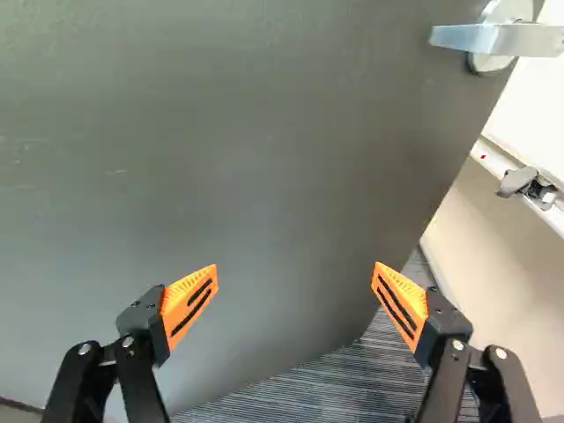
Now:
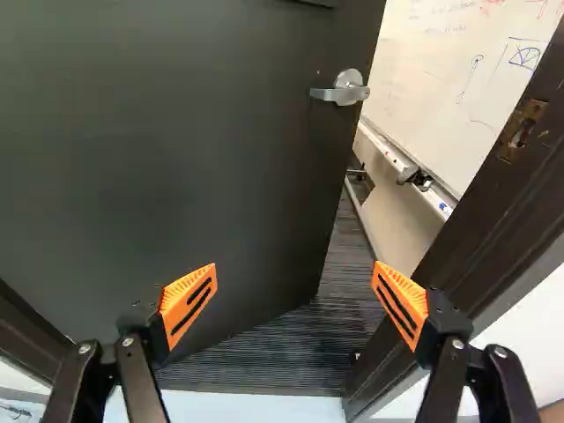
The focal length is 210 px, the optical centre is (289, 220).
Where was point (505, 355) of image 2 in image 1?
on the gripper
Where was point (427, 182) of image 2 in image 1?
[548, 196]
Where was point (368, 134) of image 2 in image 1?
hidden
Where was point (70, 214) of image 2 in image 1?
out of view
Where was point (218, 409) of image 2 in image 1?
out of view
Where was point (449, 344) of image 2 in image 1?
on the gripper
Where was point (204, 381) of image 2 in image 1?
out of view
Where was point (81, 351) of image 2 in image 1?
on the gripper
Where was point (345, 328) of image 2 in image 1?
[400, 378]
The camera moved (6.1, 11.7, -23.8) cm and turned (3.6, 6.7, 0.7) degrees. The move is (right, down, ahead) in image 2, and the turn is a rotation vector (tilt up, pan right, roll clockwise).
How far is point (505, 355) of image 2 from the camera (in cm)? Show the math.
Same point in image 1: it moves with the camera, so can't triangulate
Depth: about 9.4 cm
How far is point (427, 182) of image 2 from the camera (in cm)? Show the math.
Same point in image 1: (548, 196)
Lens distortion: too large to triangulate
Depth: about 84.4 cm
